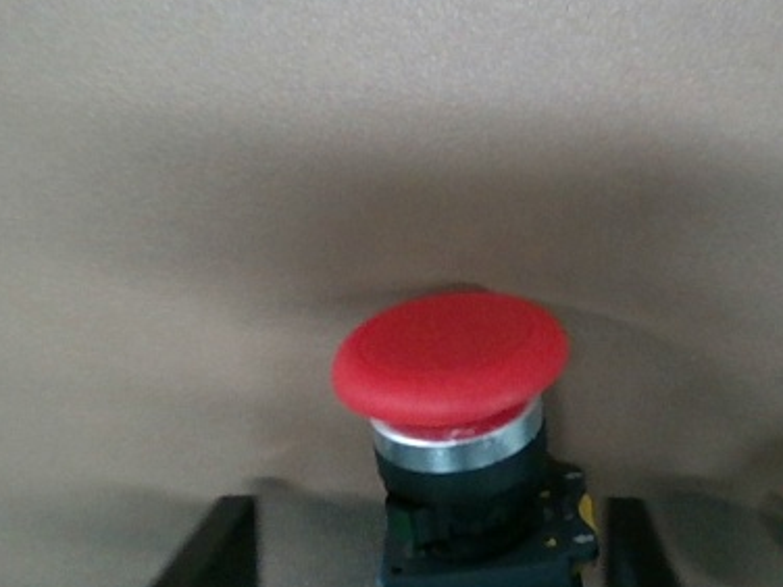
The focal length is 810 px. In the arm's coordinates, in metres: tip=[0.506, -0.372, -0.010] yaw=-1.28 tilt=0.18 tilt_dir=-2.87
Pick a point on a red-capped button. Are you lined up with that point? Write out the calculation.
Red-capped button: pixel (450, 356)
Where the gripper would land: (430, 532)
Gap right in the picture ≈ 0.006 m
Gap up in the picture ≈ 0.048 m
Picture right, in the arm's axes = (cos(yaw), sin(yaw)) = (cos(-1.28), sin(-1.28)) = (0.287, -0.958)
Picture up, in the arm's axes = (-sin(yaw), cos(yaw)) = (0.958, 0.287)
Move = gap right * picture right + gap up * picture up = 0.006 * (0.287, -0.958) + 0.048 * (0.958, 0.287) = (0.048, 0.008) m
New position = tip + move = (0.506, -0.372) + (0.048, 0.008) = (0.554, -0.364) m
Distance to move = sqrt(0.048^2 + 0.008^2) = 0.049 m
Lined up (within 0.02 m)? 0.049 >= 0.02, so no
